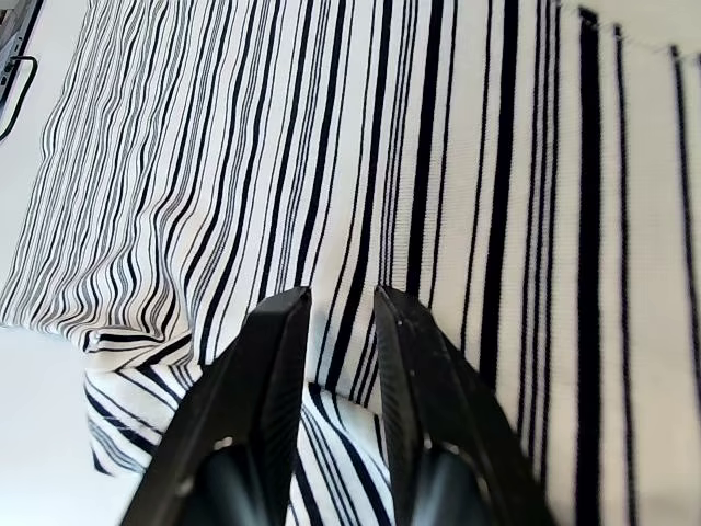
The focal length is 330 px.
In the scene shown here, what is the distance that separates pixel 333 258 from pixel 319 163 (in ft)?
0.130

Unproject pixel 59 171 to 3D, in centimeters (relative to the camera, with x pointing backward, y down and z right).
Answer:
(-26.6, -8.8, -23.7)

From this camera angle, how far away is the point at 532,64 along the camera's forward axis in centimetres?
9.3

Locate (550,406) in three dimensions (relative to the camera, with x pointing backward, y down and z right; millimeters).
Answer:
(-80, 30, 48)

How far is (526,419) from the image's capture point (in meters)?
0.083

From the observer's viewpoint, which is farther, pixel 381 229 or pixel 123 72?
pixel 123 72

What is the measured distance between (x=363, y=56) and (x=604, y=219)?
0.101 meters

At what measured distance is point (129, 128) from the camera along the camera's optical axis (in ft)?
0.729

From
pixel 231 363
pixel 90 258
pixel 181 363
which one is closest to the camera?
pixel 231 363

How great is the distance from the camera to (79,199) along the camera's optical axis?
0.784 ft

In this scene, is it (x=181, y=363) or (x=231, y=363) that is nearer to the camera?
(x=231, y=363)

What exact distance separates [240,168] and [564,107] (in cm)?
12.8

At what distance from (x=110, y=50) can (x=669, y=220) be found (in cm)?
37.2

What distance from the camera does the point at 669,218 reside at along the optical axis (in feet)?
0.243

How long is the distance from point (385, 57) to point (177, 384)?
14.9 centimetres

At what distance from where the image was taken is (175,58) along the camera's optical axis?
8.12 inches

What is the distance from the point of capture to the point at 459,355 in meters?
0.066

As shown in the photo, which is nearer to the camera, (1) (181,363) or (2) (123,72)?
(1) (181,363)

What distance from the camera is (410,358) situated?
2.57 inches

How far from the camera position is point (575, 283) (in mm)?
81

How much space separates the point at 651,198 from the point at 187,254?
0.544 feet

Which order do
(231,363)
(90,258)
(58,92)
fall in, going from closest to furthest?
1. (231,363)
2. (90,258)
3. (58,92)

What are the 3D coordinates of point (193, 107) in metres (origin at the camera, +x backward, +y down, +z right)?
(-0.187, -0.097, -0.090)
